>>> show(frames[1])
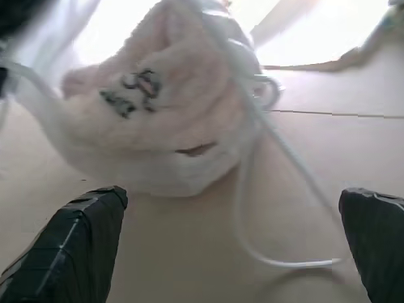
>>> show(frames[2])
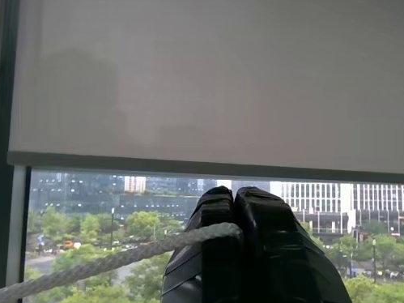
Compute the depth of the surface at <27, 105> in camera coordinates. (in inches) 26.9 inches.
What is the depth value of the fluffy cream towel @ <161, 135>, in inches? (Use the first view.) 7.5 inches.
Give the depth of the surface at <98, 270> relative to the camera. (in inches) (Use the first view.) 2.9 inches.
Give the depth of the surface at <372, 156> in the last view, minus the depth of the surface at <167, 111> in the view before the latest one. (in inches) 26.7 inches.
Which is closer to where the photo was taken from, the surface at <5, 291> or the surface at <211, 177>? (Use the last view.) The surface at <5, 291>.
